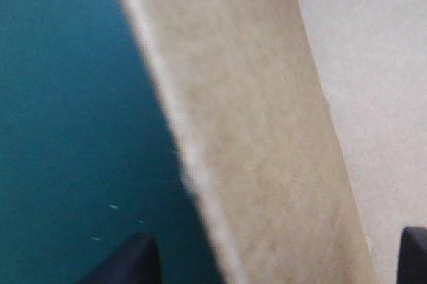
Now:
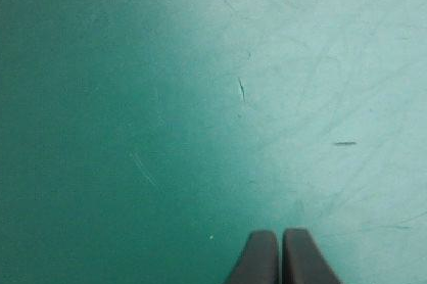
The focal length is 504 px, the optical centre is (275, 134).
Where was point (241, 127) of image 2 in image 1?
out of view
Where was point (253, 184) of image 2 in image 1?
out of view
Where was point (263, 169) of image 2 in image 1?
out of view
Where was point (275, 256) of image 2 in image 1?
on the gripper
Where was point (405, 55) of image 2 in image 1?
out of view
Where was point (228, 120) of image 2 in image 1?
out of view
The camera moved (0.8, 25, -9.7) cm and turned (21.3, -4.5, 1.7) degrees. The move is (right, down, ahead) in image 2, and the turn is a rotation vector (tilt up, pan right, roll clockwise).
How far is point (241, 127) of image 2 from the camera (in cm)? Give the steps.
Match in image 1: out of view, so can't triangulate
Estimated depth ~ 21.1 cm
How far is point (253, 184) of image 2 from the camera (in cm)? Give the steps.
Match in image 1: out of view, so can't triangulate
Estimated depth ~ 20.5 cm
